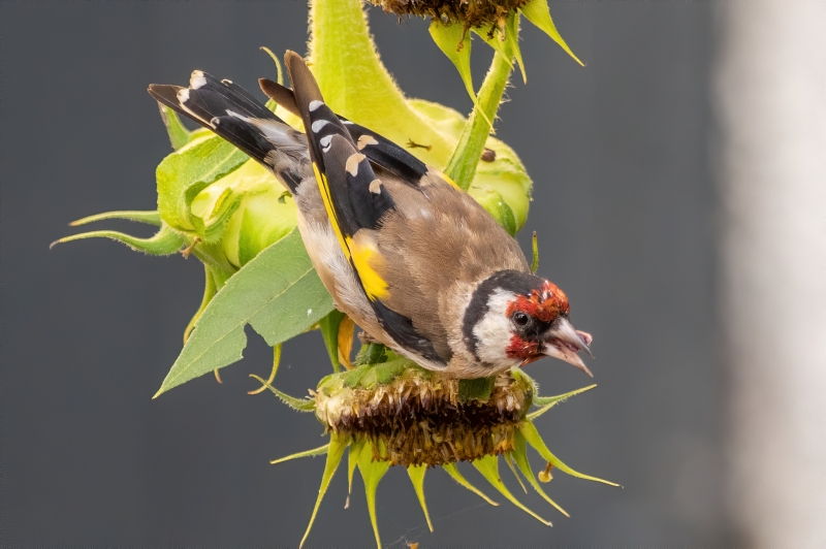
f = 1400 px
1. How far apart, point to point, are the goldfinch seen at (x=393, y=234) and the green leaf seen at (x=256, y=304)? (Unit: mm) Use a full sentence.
The 3D distance between the goldfinch seen at (x=393, y=234) and the green leaf seen at (x=256, y=304) comes to 40 mm.
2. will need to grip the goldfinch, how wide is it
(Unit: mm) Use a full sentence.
To grasp the goldfinch, the gripper must open about 40 mm.
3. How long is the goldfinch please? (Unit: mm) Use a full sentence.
The overall length of the goldfinch works out to 120 mm.
